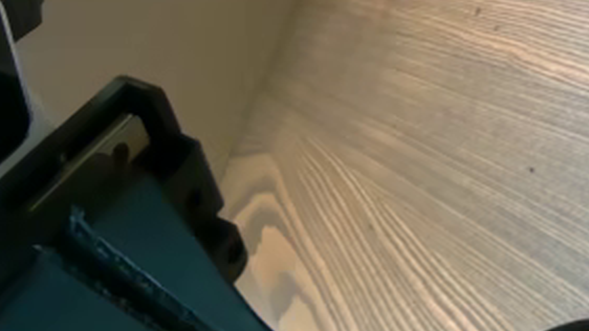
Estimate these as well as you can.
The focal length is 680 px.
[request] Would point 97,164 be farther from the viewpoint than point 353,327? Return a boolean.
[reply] false
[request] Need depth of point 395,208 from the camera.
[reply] approximately 475 millimeters
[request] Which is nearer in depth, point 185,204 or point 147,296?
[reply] point 147,296
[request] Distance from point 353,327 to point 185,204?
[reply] approximately 308 millimeters
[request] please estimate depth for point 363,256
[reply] approximately 489 millimeters
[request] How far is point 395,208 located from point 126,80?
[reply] approximately 318 millimeters
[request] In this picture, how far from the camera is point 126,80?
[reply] approximately 183 millimeters
